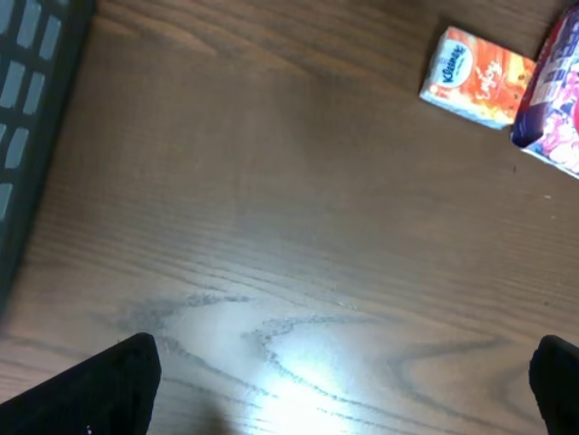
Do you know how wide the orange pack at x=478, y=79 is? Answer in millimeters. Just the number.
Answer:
73
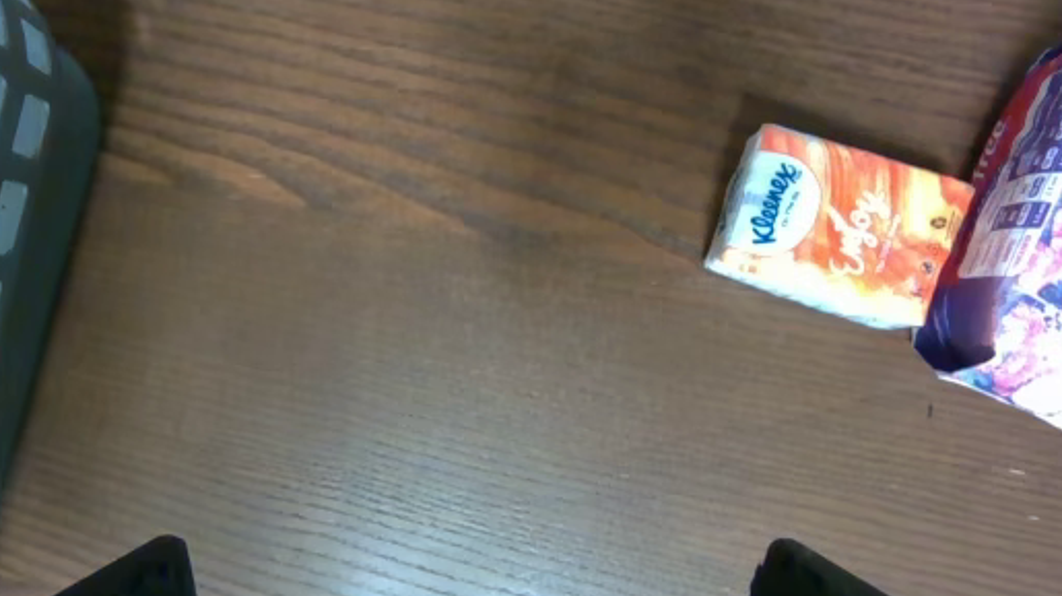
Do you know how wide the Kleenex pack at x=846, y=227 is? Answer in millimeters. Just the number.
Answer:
75
